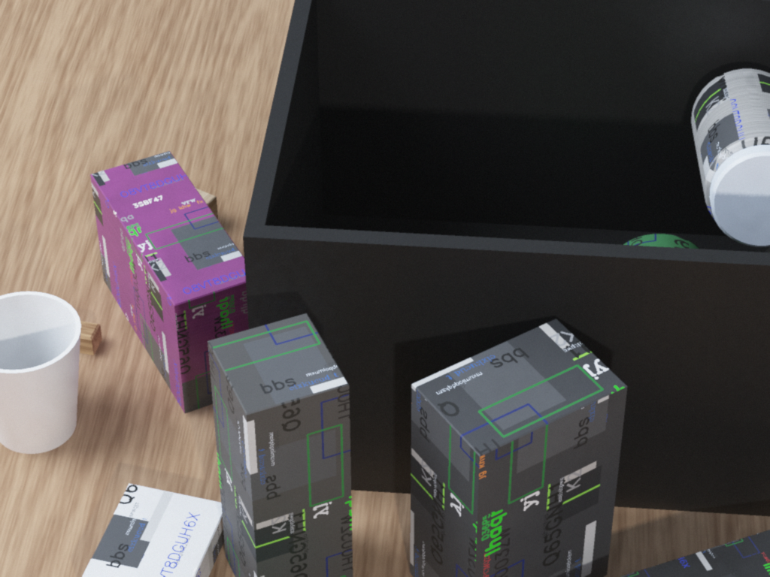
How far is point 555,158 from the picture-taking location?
4.968 ft

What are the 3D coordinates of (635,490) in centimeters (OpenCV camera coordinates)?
(16.7, 13.5, 133.0)

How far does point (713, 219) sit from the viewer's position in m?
1.540

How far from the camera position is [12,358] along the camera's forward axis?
1.395m

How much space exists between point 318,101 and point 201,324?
222 millimetres

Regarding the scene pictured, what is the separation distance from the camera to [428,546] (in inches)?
49.37

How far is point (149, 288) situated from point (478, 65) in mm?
294

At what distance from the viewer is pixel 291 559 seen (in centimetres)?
122.9

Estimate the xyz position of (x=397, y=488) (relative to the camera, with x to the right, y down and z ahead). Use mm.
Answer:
(8, 135, 1349)

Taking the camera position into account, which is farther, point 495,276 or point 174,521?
point 174,521

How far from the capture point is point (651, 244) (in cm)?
142.9

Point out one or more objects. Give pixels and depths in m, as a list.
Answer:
- cup (44, 388): 1.332 m

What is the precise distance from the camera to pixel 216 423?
4.006 ft

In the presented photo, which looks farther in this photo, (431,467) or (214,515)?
(214,515)

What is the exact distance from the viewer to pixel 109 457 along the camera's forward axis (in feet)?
4.519

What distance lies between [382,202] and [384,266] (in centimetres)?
34.3

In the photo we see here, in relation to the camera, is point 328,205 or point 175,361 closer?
point 175,361

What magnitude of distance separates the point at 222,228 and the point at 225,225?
166mm
